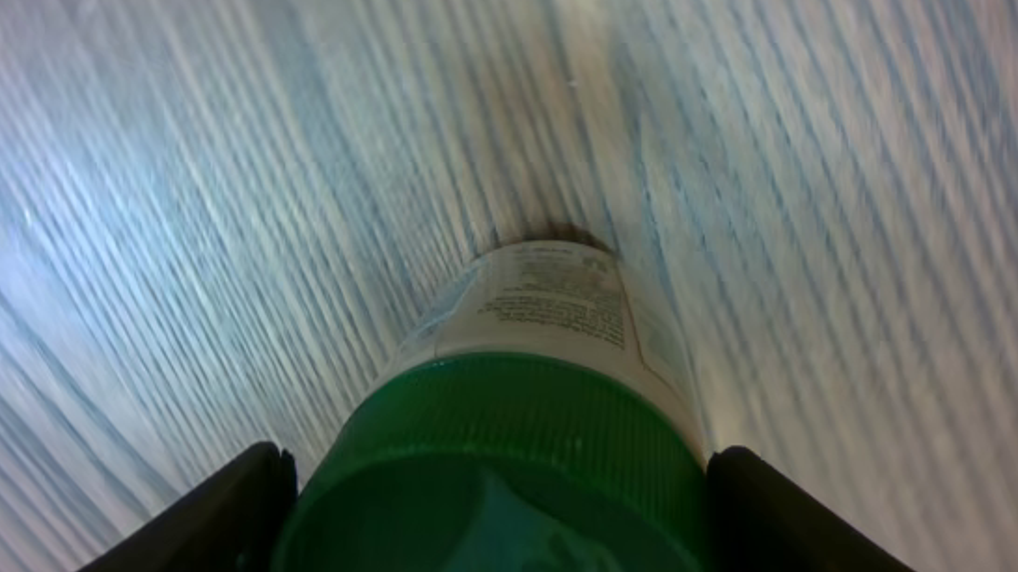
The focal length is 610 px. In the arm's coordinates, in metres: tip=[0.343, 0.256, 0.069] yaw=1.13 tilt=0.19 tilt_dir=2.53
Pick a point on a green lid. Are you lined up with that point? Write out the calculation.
Green lid: pixel (508, 481)
Where the gripper would land: (515, 478)
Offset right in the image ≈ -0.001 m
Offset up in the image ≈ 0.015 m
Image right, in the arm's axes = (cos(yaw), sin(yaw)) = (cos(1.13), sin(1.13)) = (0.427, 0.904)
Image up, in the arm's axes = (-sin(yaw), cos(yaw)) = (-0.904, 0.427)
Move = offset right · image right + offset up · image up = -0.001 · (0.427, 0.904) + 0.015 · (-0.904, 0.427) = (-0.014, 0.006) m
Goal = tip + move = (0.343, 0.256) + (-0.014, 0.006) = (0.329, 0.262) m
Length of the move = √((-0.014)² + 0.006²) = 0.015 m
Lined up (within 0.02 m)? 0.015 < 0.02, so yes
